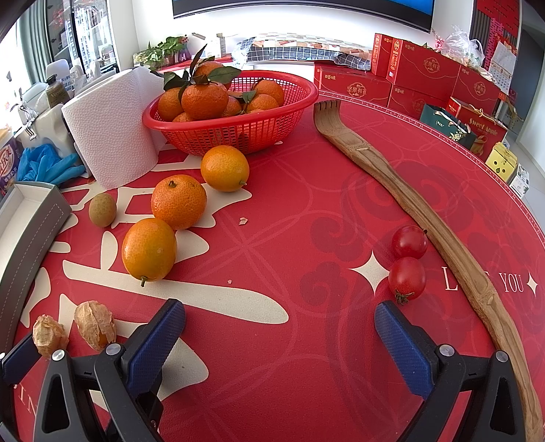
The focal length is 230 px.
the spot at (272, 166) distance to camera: 19 centimetres
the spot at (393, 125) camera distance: 26 centimetres
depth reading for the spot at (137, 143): 17 centimetres
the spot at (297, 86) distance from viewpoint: 22 centimetres
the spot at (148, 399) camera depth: 6 centimetres
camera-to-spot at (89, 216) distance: 14 centimetres
